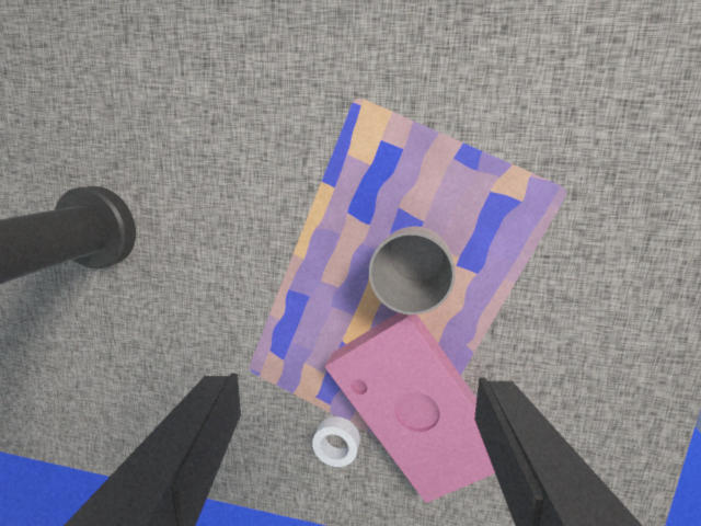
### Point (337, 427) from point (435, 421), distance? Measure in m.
0.11 m

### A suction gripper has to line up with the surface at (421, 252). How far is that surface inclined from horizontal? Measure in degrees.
0 degrees

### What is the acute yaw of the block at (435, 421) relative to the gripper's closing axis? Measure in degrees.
53 degrees

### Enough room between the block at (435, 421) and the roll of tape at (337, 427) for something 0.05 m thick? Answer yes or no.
no

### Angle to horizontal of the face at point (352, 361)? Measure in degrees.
0 degrees

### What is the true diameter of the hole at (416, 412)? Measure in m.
0.04 m

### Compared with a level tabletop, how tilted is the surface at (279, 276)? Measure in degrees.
1 degree

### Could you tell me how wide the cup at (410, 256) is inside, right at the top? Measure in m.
0.06 m

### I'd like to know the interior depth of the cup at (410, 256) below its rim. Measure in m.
0.06 m

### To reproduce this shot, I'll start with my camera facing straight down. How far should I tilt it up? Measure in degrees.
19 degrees

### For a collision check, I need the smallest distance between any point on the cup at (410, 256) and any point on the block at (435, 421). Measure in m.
0.02 m

